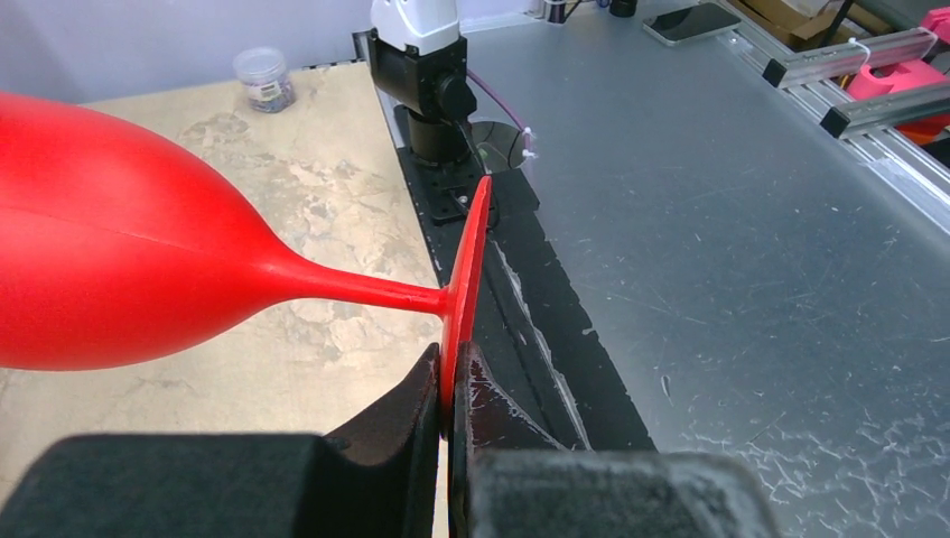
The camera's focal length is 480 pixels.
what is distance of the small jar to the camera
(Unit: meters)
I'd estimate 0.570 m.
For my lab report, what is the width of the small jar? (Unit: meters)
Best guess: 0.054 m.
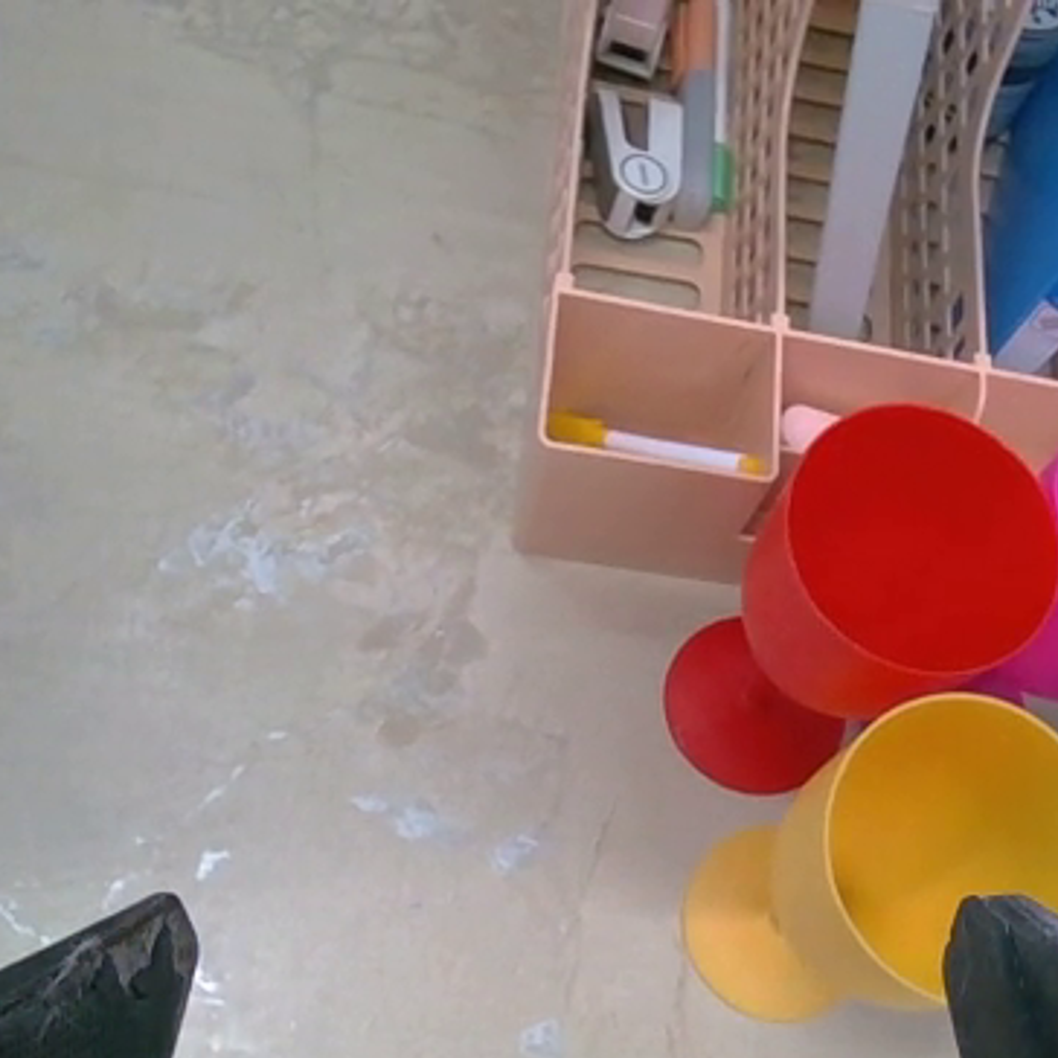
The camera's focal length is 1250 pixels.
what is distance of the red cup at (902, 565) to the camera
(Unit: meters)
I'd estimate 0.399 m.
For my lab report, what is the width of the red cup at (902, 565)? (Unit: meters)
Best guess: 0.082 m.
